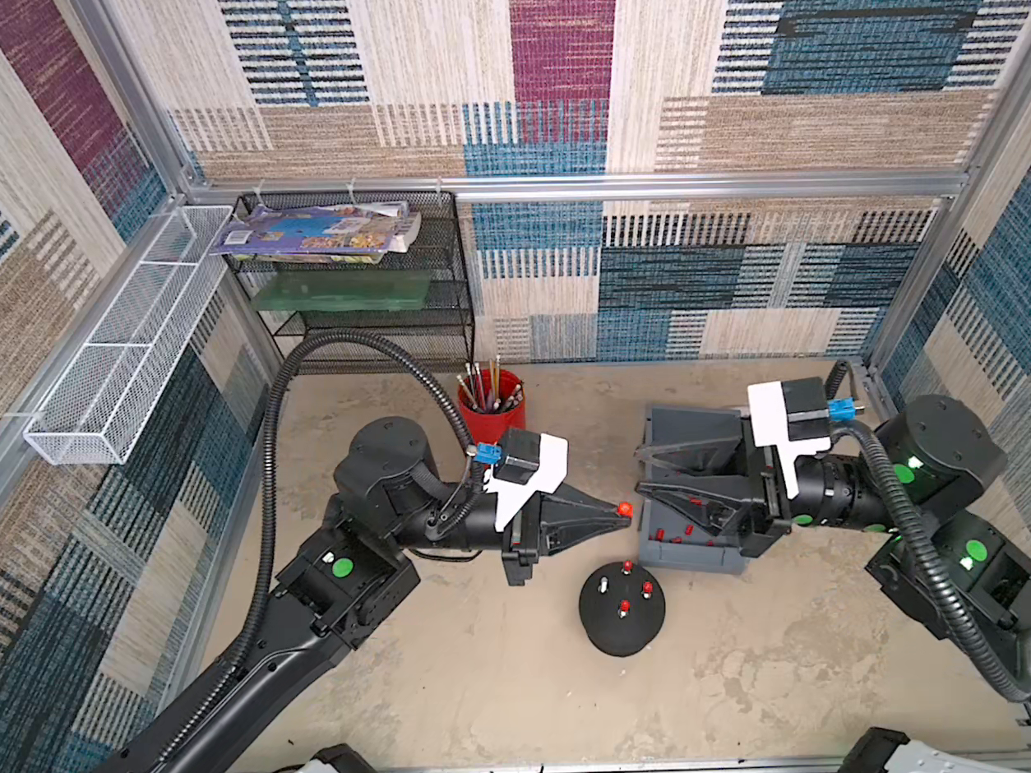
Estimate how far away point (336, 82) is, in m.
0.841
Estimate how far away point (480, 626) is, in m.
0.907
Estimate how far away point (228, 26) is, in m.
0.785
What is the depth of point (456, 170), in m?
0.954
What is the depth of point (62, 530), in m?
0.717
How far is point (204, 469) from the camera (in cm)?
101.2
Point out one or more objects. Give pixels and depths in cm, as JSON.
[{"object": "colourful book on shelf", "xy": [352, 232], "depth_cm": 83.6}, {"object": "black dome screw fixture", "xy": [623, 604], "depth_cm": 78.4}, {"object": "white wire mesh basket", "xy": [94, 410], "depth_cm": 71.3}]
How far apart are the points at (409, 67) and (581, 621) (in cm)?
77.8
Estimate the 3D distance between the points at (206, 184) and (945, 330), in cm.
121.3
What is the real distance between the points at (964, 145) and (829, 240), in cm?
22.1
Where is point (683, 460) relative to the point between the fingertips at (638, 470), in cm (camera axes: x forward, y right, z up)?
2.5, 3.9, 0.7
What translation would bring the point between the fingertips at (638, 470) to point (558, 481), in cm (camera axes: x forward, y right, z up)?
-3.0, -6.1, -0.5
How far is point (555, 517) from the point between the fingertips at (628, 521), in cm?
6.8
